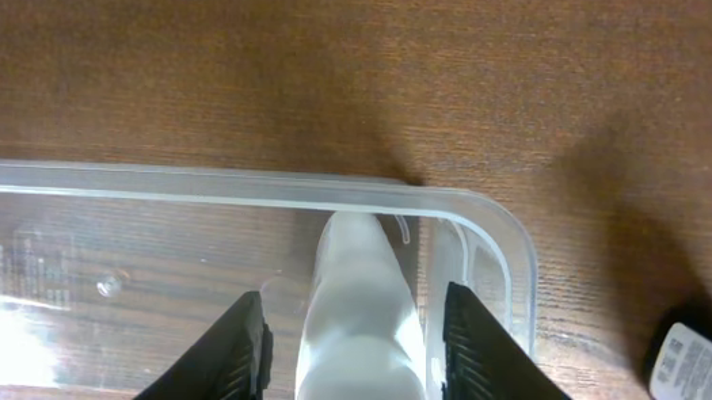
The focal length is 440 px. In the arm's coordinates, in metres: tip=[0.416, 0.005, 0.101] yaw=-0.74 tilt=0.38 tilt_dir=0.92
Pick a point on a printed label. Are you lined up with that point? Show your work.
Printed label: pixel (699, 373)
Going straight down, the gripper lands at: (344, 221)
Error right in the picture: about 0.141 m
Error up in the picture: about -0.055 m
Picture right, in the arm's axes = (cos(yaw), sin(yaw)) = (cos(-0.74), sin(-0.74)) = (0.738, -0.674)
Picture up, in the arm's axes = (-sin(yaw), cos(yaw)) = (0.674, 0.738)
Move = error right * picture right + error up * picture up = 0.141 * (0.738, -0.674) + (-0.055) * (0.674, 0.738) = (0.067, -0.136) m
New position = tip + move = (0.416, 0.005) + (0.067, -0.136) = (0.483, -0.131) m
Length of the move = sqrt(0.067^2 + (-0.136)^2) = 0.152 m
Lined up (within 0.02 m)? 0.152 >= 0.02, so no
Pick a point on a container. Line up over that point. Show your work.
Container: pixel (82, 263)
Going straight down, the gripper lands at: (344, 221)
Error right in the picture: about -0.129 m
Error up in the picture: about -0.025 m
Picture right, in the arm's axes = (cos(yaw), sin(yaw)) = (cos(-0.74), sin(-0.74)) = (0.738, -0.674)
Picture up, in the arm's axes = (-sin(yaw), cos(yaw)) = (0.674, 0.738)
Move = error right * picture right + error up * picture up = -0.129 * (0.738, -0.674) + (-0.025) * (0.674, 0.738) = (-0.112, 0.068) m
New position = tip + move = (0.416, 0.005) + (-0.112, 0.068) = (0.304, 0.073) m
Length of the move = sqrt((-0.112)^2 + 0.068^2) = 0.131 m
Lined up already (within 0.02 m)? 0.131 >= 0.02, so no
